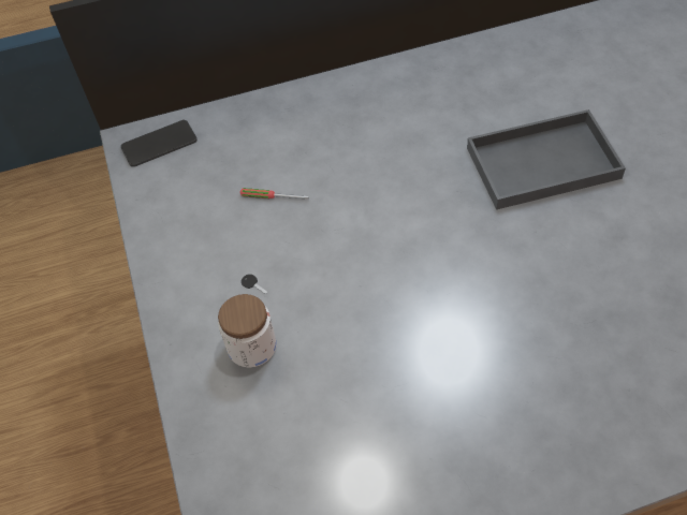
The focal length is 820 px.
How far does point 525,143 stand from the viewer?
1606 millimetres

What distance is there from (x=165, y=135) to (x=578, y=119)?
823 mm

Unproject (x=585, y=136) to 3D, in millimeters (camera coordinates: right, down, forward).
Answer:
(476, -238, 1606)

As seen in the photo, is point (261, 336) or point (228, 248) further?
point (228, 248)

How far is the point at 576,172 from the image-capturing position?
1555mm

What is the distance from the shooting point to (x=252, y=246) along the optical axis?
1.505 m

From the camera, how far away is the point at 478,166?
1566mm

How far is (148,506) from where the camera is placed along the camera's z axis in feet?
6.455

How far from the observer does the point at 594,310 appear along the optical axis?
4.528 feet

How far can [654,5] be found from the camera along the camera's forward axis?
71.93 inches

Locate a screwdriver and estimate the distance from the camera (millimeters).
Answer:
(266, 194), 1557 millimeters

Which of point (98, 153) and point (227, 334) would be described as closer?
point (227, 334)

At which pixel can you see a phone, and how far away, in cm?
[158,143], 165.9 cm

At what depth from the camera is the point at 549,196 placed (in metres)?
1.528

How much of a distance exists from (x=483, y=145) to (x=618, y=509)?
734mm

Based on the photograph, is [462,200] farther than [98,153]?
No

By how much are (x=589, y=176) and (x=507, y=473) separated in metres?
0.592

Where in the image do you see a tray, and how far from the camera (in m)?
(544, 159), 1.579 m

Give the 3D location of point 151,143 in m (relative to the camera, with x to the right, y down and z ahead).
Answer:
(-0.382, -0.228, 1.660)

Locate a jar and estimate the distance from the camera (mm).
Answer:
(247,330), 1277 mm

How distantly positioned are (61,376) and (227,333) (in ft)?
3.544
